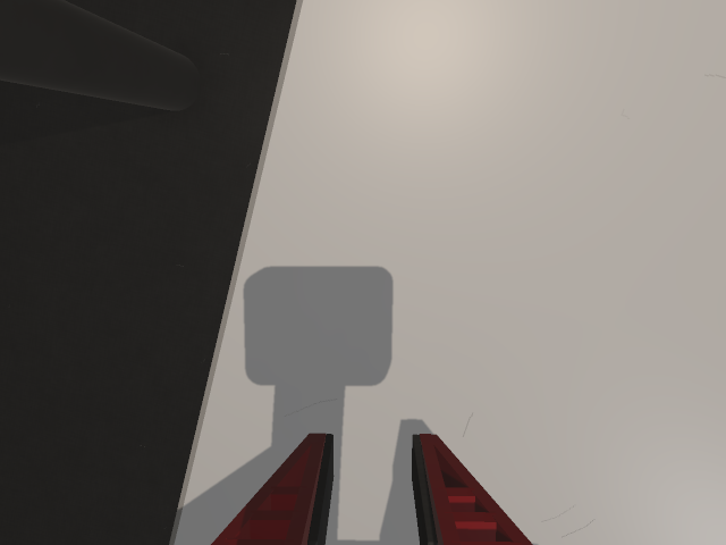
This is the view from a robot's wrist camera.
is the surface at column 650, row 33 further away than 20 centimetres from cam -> no
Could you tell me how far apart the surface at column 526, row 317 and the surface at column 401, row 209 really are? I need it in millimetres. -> about 47 millimetres
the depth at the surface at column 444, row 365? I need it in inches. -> about 6.5 inches
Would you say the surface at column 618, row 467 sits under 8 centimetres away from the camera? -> no
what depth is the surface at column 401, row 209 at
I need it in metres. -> about 0.155 metres
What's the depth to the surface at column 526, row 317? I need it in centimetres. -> about 16.0 centimetres
